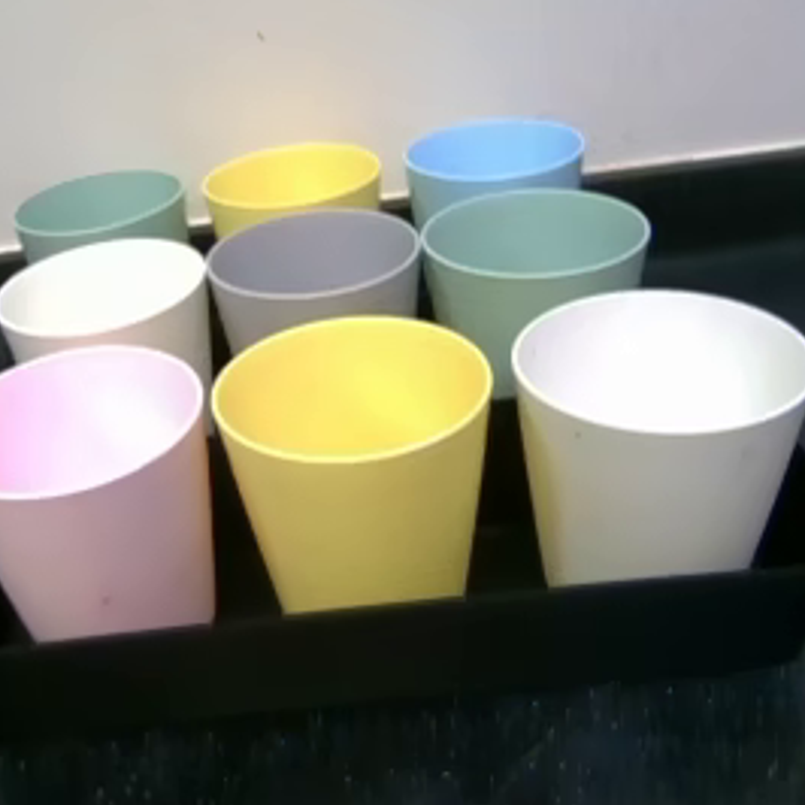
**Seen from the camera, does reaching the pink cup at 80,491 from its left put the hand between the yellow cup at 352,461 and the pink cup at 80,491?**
no

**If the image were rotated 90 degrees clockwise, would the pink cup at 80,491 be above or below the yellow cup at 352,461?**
above

